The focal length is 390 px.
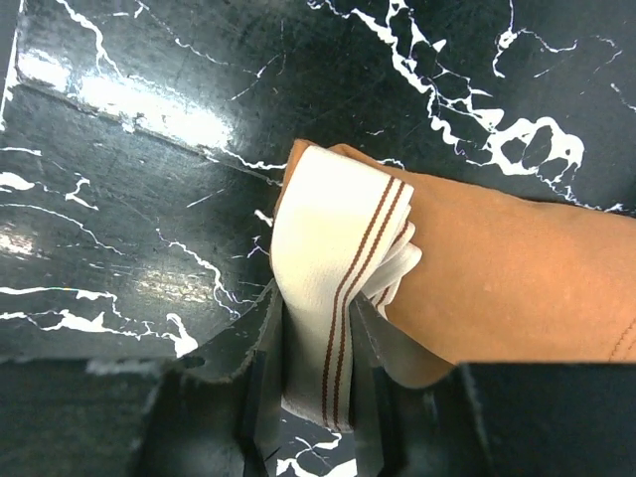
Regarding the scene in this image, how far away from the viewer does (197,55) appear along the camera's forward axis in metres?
0.126

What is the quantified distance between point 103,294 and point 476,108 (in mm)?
157

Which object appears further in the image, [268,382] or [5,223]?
[5,223]

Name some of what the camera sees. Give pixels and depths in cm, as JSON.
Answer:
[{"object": "waistband", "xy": [332, 238], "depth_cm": 11.4}, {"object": "brown fabric", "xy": [507, 278], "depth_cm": 14.7}]

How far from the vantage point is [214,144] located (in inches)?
5.33

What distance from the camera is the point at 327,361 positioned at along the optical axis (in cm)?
11.6

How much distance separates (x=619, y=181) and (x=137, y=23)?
194 millimetres

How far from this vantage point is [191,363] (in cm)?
7.0

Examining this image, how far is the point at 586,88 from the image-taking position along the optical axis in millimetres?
149

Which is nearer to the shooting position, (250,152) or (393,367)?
(393,367)

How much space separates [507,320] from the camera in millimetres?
152

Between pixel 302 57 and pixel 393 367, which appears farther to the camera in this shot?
pixel 302 57

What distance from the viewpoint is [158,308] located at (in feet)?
0.497

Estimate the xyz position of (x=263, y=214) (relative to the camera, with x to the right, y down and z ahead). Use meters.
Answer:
(-0.022, -0.011, 0.146)

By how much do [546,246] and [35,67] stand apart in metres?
0.185

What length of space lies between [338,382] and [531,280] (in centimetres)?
8.6

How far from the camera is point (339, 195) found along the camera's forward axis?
11.5cm

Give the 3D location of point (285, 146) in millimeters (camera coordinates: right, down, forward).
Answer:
(-13, -34, 139)
